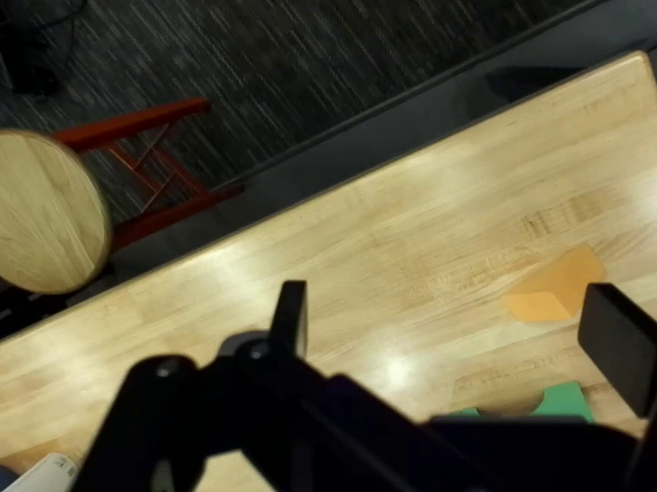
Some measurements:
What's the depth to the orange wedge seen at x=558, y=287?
The range from the camera to the orange wedge seen at x=558, y=287 is 47.1 cm.
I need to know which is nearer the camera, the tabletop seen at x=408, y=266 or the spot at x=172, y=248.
From the camera's viewpoint, the closer of the tabletop seen at x=408, y=266 and the spot at x=172, y=248 is the tabletop seen at x=408, y=266.
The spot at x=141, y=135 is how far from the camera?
The camera is separated from the spot at x=141, y=135 by 159.8 cm.
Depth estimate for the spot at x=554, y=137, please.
In camera coordinates, the spot at x=554, y=137 has a depth of 46.7 cm.
